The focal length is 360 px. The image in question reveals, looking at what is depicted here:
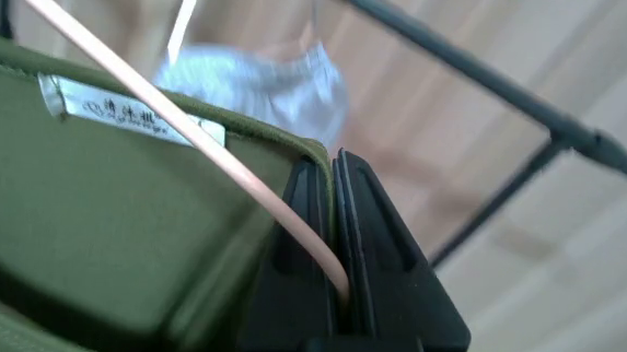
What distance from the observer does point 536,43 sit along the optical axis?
55.7 cm

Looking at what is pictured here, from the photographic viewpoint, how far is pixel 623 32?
0.541 meters

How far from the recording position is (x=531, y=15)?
0.534 metres

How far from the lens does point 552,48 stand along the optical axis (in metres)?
0.561

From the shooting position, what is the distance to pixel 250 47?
0.690m

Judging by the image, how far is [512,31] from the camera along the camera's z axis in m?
0.548

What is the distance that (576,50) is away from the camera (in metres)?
0.561

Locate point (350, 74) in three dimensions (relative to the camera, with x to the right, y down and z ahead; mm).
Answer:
(63, -172, 608)

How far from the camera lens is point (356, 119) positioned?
653 millimetres

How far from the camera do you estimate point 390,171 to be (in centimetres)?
71.7

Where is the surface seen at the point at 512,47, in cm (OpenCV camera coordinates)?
(31.0, -20.0, 56.0)

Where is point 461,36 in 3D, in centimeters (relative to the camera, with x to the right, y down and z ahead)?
(22.7, -21.5, 55.3)
